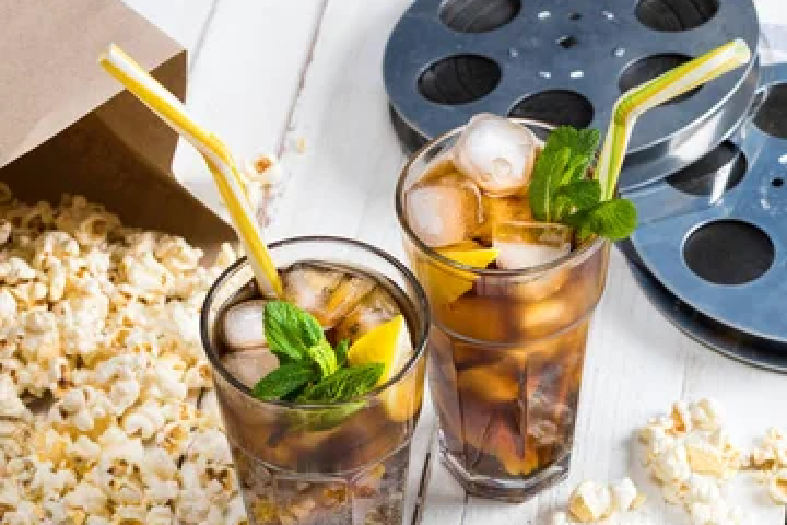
- Please tell me the depth of the tall drinking glass seen at (324, 447) as seen from the camera. Roughly is fine.
- about 0.85 m
- Compute the depth of the glass of iced tea seen at (497, 305) in camera coordinates. Roughly is fine.
- about 0.87 m
- The spot at (149, 237) closer than the spot at (243, 302)?
- no
- Okay, how far behind the striped straw seen at (210, 156) does the spot at (64, 394) sit? Roughly is fine.
- about 0.16 m
- What is the distance between the camera and the mint sprig seen at (309, 362)? Roughly is fine.
- about 0.83 m
- Has the spot at (221, 316) got more than 0.52 m of space between it and the camera?
- yes
- Distance, the glass of iced tea seen at (497, 305) to the tall drinking glass seen at (324, 447)? Roughly is fine.
- about 0.09 m
